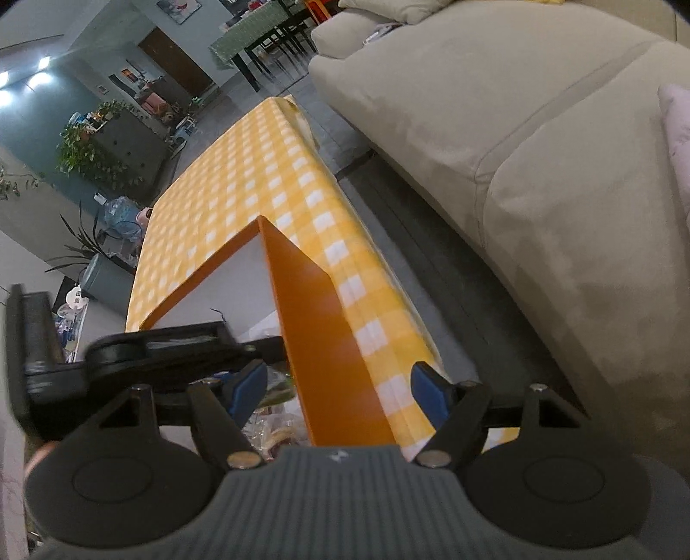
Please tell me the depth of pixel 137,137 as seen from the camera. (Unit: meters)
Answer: 2.8 m.
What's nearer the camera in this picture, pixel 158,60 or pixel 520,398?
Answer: Pixel 520,398.
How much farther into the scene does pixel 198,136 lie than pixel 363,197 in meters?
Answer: 2.0 m.
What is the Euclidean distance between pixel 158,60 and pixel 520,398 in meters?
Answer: 5.9 m.
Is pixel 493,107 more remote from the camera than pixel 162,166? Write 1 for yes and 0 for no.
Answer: 0
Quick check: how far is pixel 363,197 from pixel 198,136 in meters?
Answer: 3.0 m.
